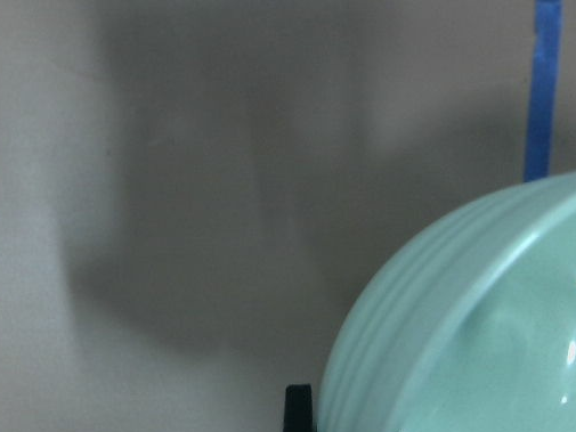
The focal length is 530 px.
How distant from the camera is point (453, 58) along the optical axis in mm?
200

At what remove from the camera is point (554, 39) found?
0.21m

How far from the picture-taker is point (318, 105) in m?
0.19

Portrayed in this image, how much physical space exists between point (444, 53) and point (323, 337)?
4.60 inches

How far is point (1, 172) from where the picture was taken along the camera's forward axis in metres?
0.17

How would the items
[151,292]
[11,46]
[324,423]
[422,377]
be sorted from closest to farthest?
[422,377] < [324,423] < [11,46] < [151,292]

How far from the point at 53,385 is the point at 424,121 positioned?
0.17 metres

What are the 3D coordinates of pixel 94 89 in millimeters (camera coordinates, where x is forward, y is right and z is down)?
(173, -63, -41)

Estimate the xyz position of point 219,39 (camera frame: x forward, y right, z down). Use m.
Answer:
(0.179, -0.023, -0.059)

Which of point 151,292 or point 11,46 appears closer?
point 11,46

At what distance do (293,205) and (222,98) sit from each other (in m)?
0.05

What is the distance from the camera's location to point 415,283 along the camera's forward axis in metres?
0.12

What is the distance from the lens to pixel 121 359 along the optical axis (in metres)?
0.19

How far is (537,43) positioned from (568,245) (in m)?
0.09

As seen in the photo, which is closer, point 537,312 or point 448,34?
point 537,312

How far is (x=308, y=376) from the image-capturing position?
8.17 inches

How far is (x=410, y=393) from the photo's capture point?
10.3 centimetres

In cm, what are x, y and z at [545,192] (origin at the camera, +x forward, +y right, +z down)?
(12.4, 6.0, -0.6)

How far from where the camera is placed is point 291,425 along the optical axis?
0.13 metres

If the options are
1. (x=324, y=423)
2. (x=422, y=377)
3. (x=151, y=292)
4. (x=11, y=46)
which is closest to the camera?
(x=422, y=377)

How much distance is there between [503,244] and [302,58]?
0.342 feet

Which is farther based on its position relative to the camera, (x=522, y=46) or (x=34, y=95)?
(x=522, y=46)
